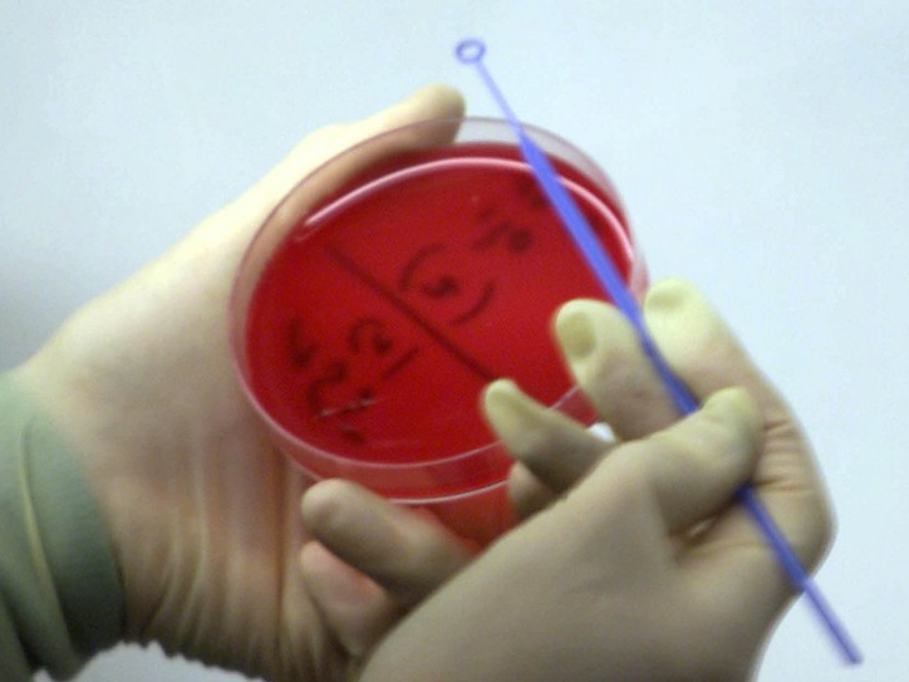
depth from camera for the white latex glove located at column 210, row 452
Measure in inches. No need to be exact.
16 in
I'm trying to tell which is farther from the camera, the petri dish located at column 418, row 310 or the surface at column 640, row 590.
the petri dish located at column 418, row 310
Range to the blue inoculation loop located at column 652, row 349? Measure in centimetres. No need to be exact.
34 cm
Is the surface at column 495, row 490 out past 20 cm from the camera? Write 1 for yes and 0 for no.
1
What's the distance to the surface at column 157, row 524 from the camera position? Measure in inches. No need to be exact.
16 in
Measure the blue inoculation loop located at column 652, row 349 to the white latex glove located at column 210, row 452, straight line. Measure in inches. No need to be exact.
5 in
